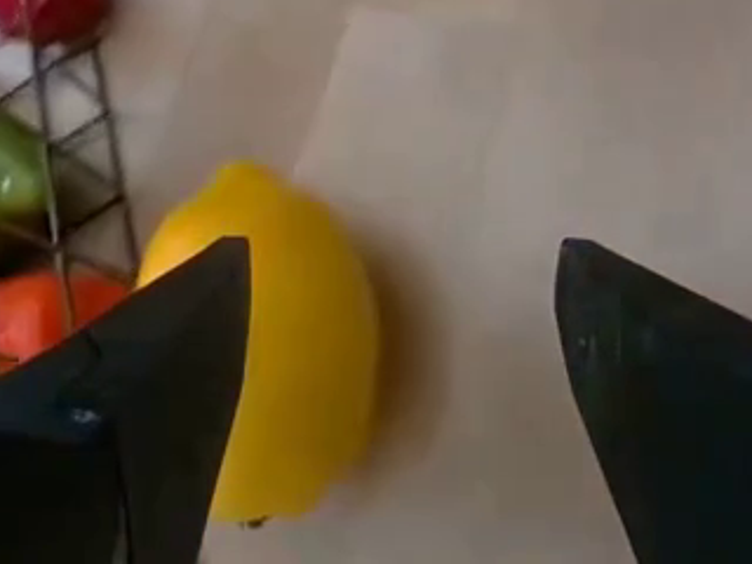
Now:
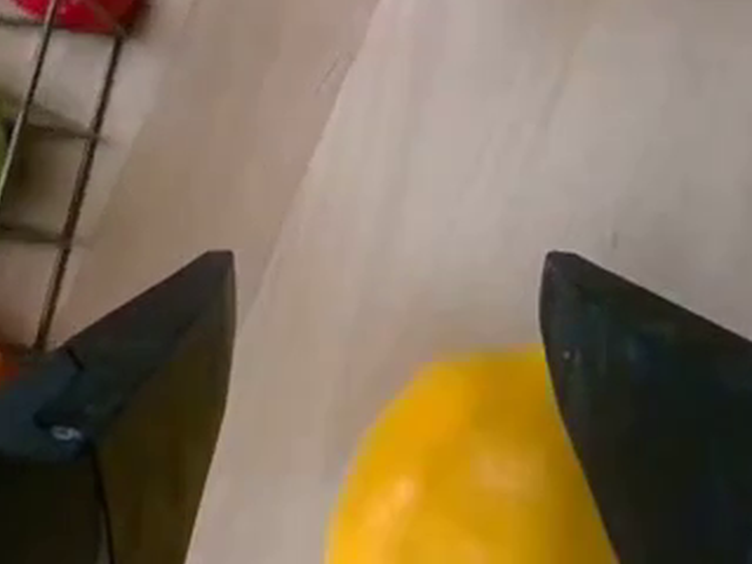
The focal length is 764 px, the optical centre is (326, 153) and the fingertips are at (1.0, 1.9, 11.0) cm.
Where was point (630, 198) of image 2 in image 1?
[566, 214]
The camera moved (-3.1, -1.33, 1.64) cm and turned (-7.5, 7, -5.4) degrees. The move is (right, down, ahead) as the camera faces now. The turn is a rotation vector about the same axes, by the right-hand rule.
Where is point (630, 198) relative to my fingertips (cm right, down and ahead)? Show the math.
In image 1: (566, 214)
Lens distortion: small
Corrected for the turn = (566, 214) rotated by (7.5, -7, 5.4) degrees = (464, 131)
Parallax in x = 464 − 630 = -166 px
Pixels from centre = 464 − 326 = 138 px
Depth = (focal length × move right − pixels from centre × move ahead) / parallax = (764 × (-3.1) − 138 × 1.64) / (-166) = (-2368.4 − 226.32) / (-166) = -2594.72 / (-166) = 15.6 cm
Right of the camera = (x − centre x) × depth / focal length = (630 − 326) × 15.6 / 764 = 6.2 cm
Down from the camera = (y − centre y) × depth / focal length = (198 − 153) × 15.6 / 764 = 0.9 cm
From the fingertips = (right, down, depth) − fingertips = (6.2, 0.9, 15.6) − (1.0, 1.9, 11.0) = (5.2, -1.0, 4.6) cm
If I closed now, would that point be between the fingertips? no
